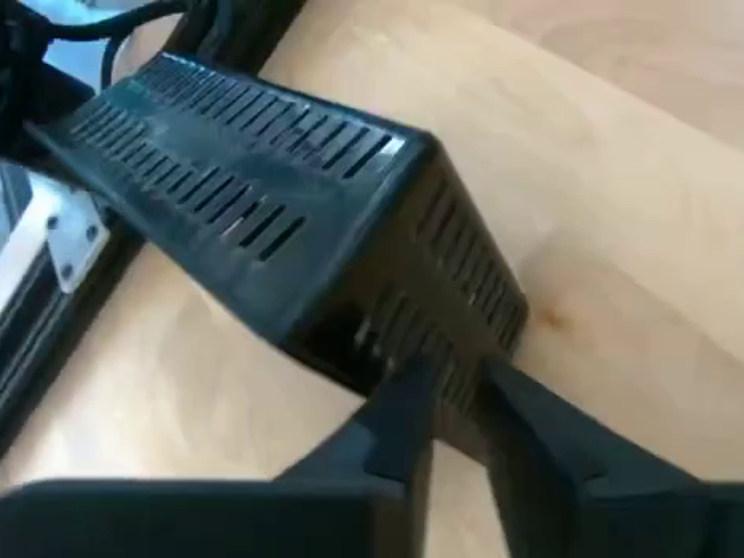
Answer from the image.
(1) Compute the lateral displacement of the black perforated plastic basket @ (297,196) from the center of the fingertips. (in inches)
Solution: Left: 1.2 inches
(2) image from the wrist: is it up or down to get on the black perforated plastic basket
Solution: Up
